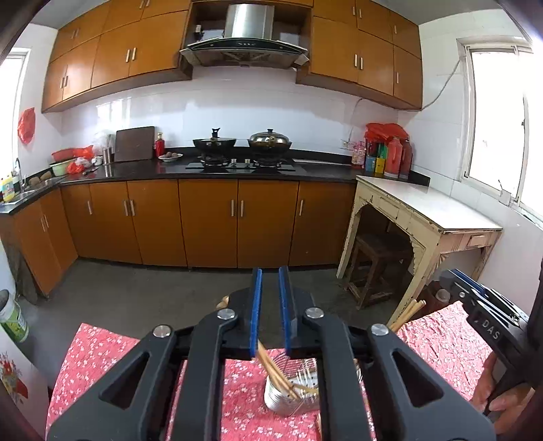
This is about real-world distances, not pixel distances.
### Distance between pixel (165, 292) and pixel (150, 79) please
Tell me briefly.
It comes to 1.558 m.

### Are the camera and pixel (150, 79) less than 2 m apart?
Yes

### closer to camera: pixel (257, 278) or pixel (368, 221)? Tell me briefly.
That's pixel (257, 278).

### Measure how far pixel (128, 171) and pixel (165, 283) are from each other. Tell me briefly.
roughly 0.821 m

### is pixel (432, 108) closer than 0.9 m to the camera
No

